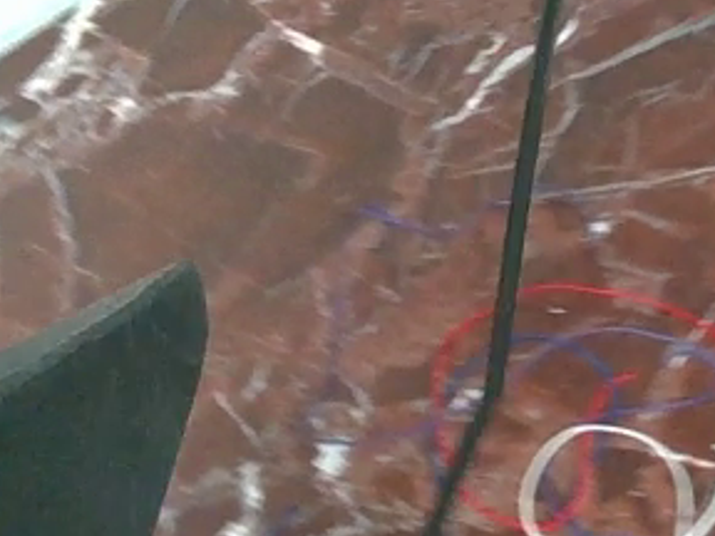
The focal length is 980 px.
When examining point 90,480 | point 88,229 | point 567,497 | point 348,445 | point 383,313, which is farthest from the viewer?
point 88,229

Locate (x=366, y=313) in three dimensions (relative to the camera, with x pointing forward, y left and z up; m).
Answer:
(0.496, -0.006, -0.022)

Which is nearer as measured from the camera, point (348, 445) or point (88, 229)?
point (348, 445)

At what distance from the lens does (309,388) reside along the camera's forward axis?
1.582 feet

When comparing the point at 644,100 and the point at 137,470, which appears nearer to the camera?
the point at 137,470

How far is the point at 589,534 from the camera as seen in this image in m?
0.41

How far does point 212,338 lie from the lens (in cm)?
51.0

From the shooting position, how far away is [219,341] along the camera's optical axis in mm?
508

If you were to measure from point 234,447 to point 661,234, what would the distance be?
23.1cm

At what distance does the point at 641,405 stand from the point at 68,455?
36.5 cm

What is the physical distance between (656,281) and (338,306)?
0.523 feet

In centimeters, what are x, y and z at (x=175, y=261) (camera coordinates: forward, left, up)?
(54.0, 9.6, 0.5)

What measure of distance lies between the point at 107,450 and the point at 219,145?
1.538 ft

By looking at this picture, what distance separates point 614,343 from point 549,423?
0.05 m

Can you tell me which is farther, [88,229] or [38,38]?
[38,38]

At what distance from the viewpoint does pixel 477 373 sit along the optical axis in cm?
46.5

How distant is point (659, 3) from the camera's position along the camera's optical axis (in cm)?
55.6

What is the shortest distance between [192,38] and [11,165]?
5.20 inches

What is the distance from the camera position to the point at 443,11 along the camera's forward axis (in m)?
0.59

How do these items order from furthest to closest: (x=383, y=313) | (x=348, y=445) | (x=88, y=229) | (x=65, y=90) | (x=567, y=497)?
(x=65, y=90) → (x=88, y=229) → (x=383, y=313) → (x=348, y=445) → (x=567, y=497)

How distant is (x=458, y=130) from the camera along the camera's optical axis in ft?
1.78

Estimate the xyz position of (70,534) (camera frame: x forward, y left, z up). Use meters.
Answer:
(0.111, 0.030, -0.028)

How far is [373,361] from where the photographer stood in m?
0.48
